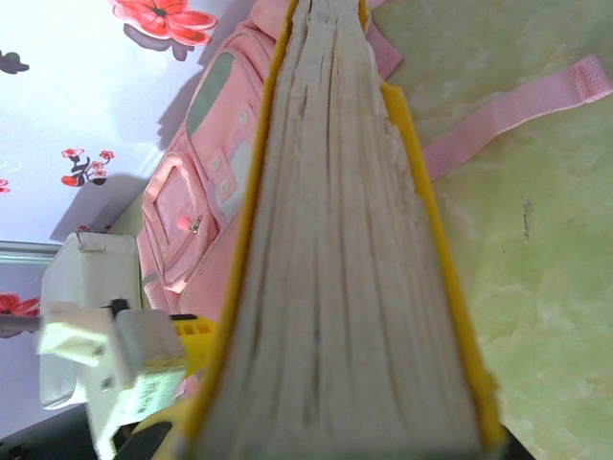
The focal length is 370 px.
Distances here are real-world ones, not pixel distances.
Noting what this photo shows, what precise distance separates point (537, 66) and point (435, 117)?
0.226 feet

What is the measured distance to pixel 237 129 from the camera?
0.357 metres

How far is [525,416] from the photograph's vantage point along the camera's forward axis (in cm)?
21.4

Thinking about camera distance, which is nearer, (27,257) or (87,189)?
(87,189)

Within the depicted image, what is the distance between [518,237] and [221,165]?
0.270 m

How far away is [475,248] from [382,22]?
0.208 meters

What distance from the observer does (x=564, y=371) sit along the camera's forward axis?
0.203 m

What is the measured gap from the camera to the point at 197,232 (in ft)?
1.313

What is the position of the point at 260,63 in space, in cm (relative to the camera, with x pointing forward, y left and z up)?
(34.2, 4.5, 15.4)

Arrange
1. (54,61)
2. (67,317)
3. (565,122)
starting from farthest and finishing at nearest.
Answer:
(54,61) → (565,122) → (67,317)

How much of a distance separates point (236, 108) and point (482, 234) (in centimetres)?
24.8

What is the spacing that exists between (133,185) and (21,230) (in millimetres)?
250

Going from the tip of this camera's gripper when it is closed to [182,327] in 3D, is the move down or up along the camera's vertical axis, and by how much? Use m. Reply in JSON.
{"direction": "down", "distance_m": 0.033}

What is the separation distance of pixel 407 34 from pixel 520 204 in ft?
0.544

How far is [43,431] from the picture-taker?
7.77 inches

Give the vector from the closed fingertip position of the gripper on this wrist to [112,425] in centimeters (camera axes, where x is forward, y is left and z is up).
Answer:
(8.6, 9.7, -5.8)

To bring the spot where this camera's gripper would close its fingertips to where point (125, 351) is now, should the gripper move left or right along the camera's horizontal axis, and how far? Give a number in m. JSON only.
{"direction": "left", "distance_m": 0.086}

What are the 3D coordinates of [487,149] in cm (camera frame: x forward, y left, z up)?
(24.5, -11.8, 5.3)

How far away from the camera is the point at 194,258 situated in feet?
1.285

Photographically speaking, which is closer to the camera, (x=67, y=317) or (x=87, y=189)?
(x=67, y=317)

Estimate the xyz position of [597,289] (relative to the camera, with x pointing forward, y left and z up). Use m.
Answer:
(0.197, -0.154, -0.032)

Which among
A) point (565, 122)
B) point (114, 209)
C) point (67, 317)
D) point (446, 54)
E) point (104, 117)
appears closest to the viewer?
point (67, 317)

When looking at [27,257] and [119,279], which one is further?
[27,257]

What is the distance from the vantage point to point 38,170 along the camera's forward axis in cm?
55.7

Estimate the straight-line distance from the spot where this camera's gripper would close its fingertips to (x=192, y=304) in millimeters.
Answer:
299

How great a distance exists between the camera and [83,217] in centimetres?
69.5

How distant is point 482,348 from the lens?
9.21 inches
